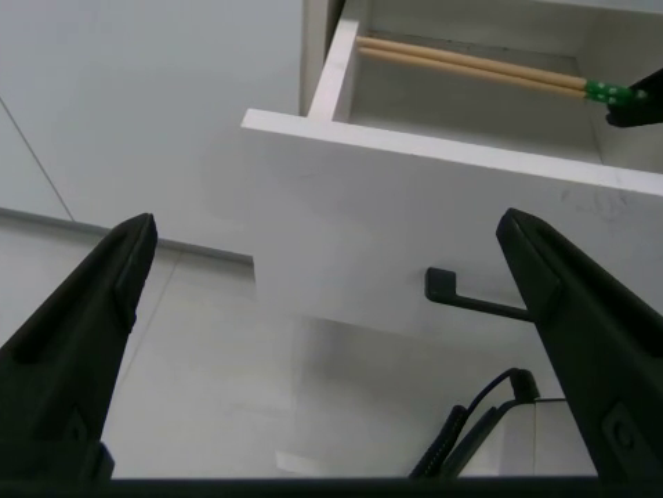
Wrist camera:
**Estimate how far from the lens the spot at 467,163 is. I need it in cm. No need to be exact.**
Estimated at 25 centimeters.

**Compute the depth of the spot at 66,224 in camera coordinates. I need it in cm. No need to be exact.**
Close to 84 centimeters.

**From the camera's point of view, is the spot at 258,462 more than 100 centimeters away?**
no

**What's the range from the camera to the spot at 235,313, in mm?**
Maybe 741 millimeters.

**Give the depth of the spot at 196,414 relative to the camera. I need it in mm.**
Somewhere near 645 millimeters.

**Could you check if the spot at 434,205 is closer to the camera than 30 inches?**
yes

